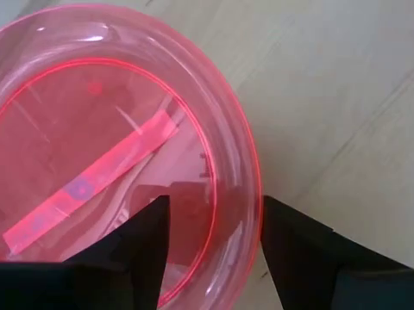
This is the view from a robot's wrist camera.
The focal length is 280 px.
1. Is the pink-red plate at (81,148) leftward or rightward of the gripper?
Left.
2. Need the vertical delta between the gripper's pointing axis and the pink-red plate at (81,148) in tool coordinates.
Up: 1.5 centimeters.
3. Distance the end effector must still advance to come level with the pink-red plate at (81,148)?
Approx. 2.9 centimeters.
